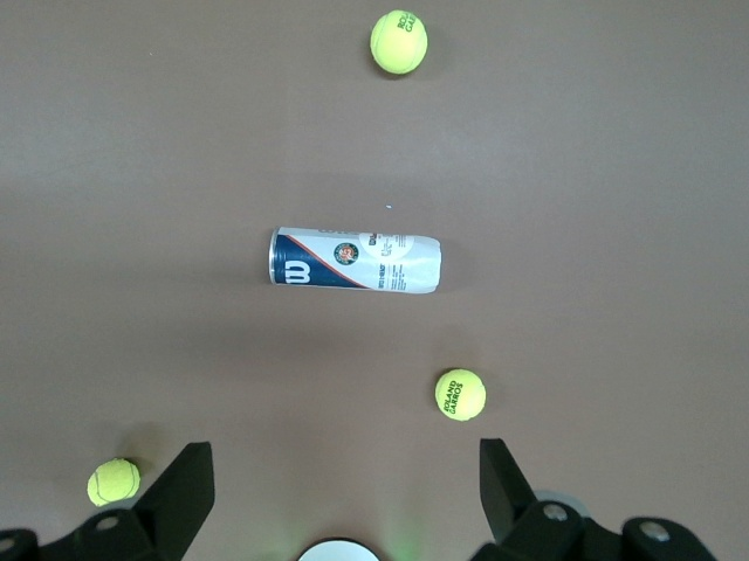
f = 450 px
the can width (real):
70 millimetres.
real length of the can:
211 millimetres.
depth at the can:
554 millimetres.
